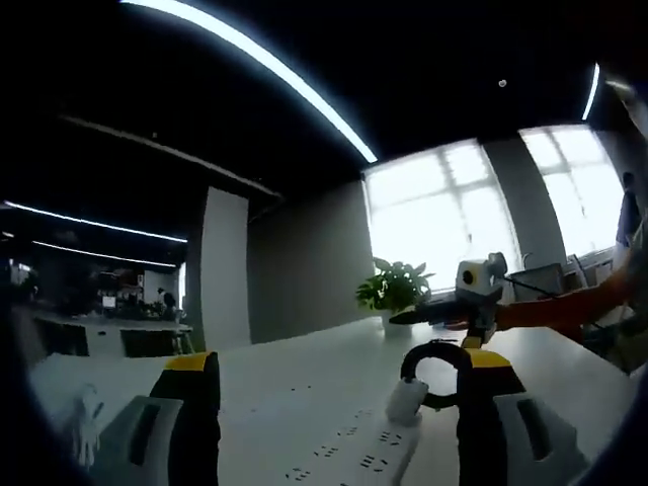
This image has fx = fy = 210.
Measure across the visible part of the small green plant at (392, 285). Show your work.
Real span ≈ 31.1 cm
Opposite edges: (363, 282), (428, 290)
Apparent span = √((428 − 363)² + (290 − 282)²) = 65 px
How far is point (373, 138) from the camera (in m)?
2.322
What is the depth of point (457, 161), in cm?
215.3
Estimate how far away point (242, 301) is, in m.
2.619
